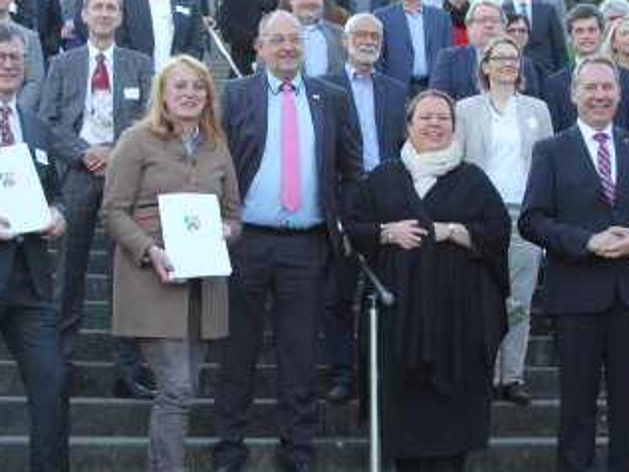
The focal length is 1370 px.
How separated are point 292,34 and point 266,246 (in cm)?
110

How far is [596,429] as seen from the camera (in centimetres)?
688

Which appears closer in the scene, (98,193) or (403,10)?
(98,193)

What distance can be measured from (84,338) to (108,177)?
5.67 ft

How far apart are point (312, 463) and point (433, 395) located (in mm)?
780

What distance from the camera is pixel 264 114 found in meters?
6.68

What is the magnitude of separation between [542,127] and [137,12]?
9.51 ft

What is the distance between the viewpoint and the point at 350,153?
682cm

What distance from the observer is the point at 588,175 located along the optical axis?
6.47 meters

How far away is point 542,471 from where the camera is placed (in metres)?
6.95

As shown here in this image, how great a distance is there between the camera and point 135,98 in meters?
7.32

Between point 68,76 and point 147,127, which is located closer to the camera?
point 147,127

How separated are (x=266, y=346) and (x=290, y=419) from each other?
1296mm

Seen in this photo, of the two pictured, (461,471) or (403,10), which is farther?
(403,10)

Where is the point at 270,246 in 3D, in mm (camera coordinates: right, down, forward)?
(-206, 51, 6465)

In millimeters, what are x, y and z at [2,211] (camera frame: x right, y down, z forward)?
(-1290, -102, 5615)

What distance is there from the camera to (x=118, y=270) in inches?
237

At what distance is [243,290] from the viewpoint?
643 cm

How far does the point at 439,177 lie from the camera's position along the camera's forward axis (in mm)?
6520

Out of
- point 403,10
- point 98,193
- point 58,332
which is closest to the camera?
point 58,332

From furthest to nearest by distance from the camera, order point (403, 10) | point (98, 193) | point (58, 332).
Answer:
1. point (403, 10)
2. point (98, 193)
3. point (58, 332)

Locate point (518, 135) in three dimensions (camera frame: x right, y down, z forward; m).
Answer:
(1.11, -0.55, 7.51)

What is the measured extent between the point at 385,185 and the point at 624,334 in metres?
1.29
